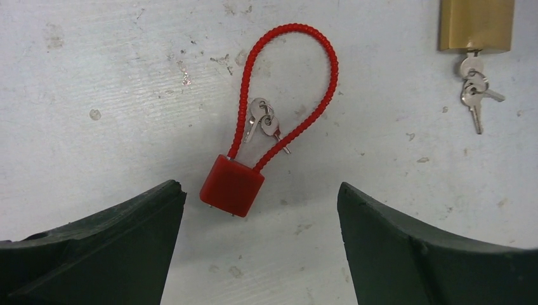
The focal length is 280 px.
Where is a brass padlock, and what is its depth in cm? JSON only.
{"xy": [477, 20], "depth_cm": 20.0}
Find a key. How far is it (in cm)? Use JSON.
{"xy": [269, 122], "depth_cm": 19.4}
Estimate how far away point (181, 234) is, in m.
0.193
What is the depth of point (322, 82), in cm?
19.9
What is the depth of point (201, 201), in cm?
19.3
